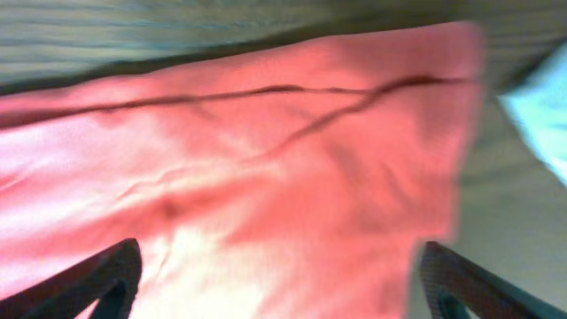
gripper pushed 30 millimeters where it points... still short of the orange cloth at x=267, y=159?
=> yes
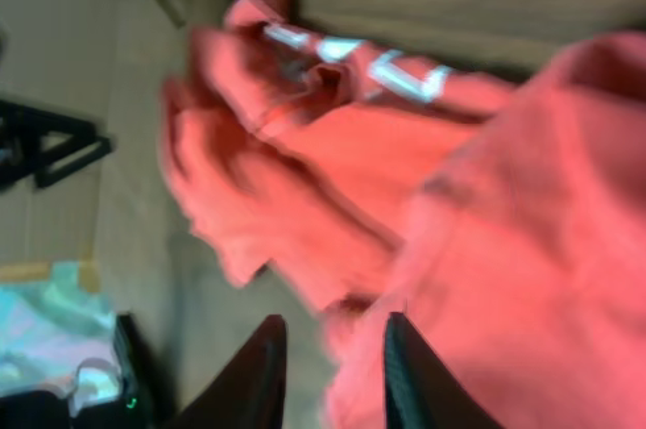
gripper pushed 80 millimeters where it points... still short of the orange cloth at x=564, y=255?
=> no
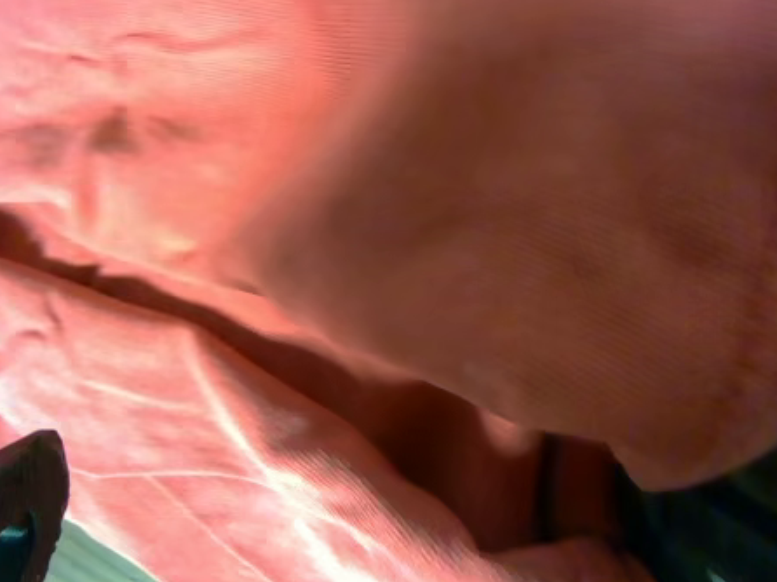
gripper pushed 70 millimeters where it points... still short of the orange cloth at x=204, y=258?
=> no
